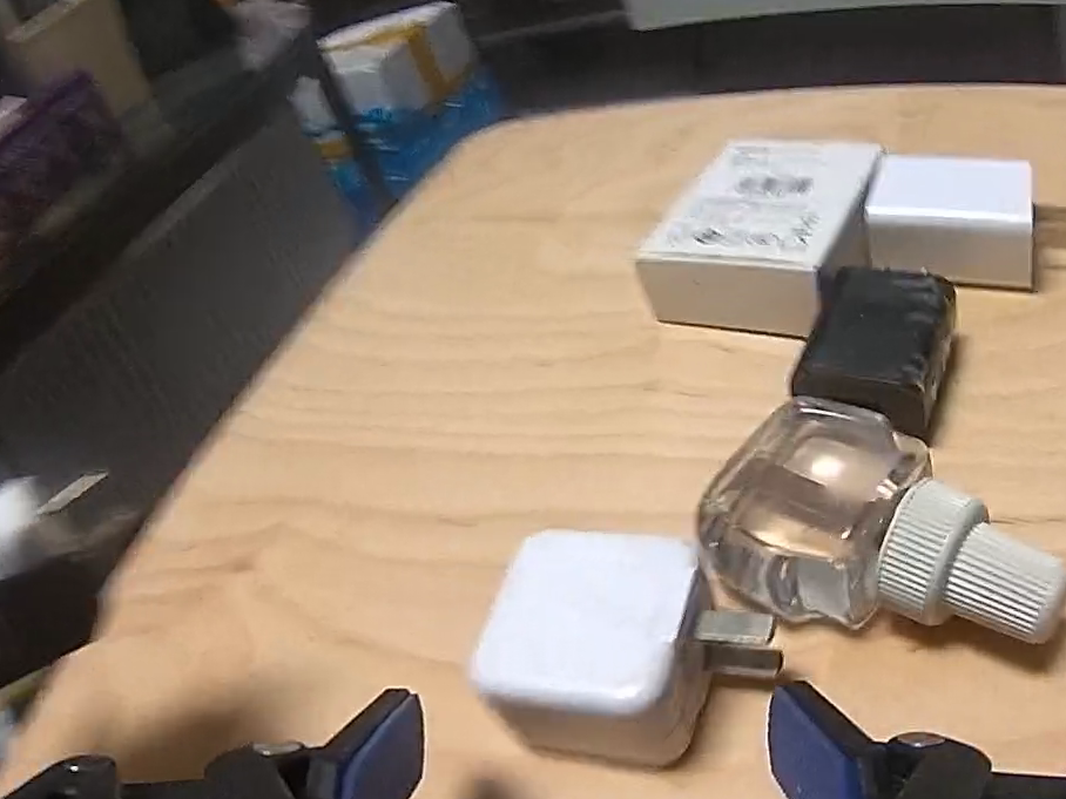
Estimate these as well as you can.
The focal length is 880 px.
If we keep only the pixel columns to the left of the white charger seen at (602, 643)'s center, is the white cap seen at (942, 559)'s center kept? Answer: no
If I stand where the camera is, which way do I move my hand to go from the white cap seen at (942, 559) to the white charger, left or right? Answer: left
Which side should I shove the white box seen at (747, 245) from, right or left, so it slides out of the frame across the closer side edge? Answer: left
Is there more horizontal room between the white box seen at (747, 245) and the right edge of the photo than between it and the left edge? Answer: no
